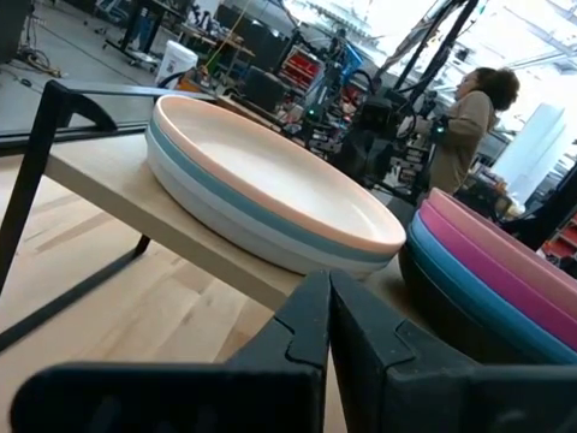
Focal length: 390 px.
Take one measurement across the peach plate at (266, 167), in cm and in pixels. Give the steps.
Physical size ≈ 17.1 cm
Edges: (156, 105), (401, 245)
Size in the image = √((401 − 156)² + (245 − 105)²) = 282 px
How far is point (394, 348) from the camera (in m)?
0.063
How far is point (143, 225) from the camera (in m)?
0.199
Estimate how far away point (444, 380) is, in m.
0.043
